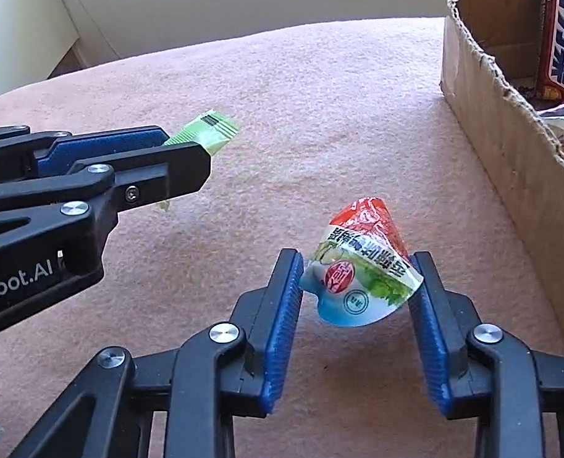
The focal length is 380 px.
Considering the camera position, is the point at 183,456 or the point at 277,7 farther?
the point at 277,7

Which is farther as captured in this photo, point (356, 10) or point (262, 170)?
point (356, 10)

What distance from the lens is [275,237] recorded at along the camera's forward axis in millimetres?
157

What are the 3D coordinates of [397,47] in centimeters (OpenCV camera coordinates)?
(6.7, -10.8, 20.2)

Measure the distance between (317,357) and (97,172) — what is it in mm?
92

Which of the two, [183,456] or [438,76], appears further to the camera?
[438,76]

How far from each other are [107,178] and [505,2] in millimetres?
182

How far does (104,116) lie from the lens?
23.5 centimetres

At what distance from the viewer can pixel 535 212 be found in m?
0.102

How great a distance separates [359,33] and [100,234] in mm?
203

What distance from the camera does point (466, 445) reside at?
99 millimetres

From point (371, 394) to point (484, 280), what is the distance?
58 millimetres

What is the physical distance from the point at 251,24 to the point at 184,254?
581mm

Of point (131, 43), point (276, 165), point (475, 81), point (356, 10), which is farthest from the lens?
point (131, 43)

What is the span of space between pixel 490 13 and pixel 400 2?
1.657ft

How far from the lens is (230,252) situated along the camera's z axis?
15.9cm

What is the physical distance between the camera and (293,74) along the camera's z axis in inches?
8.18

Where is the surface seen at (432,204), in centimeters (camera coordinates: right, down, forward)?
(6.1, -0.9, 14.7)

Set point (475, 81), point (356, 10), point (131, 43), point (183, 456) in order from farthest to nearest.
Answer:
point (131, 43), point (356, 10), point (475, 81), point (183, 456)

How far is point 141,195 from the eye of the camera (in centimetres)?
11.4

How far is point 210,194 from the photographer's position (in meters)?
0.177

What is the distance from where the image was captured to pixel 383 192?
155 millimetres

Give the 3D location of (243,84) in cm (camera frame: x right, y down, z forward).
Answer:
(-2.5, -8.5, 21.6)
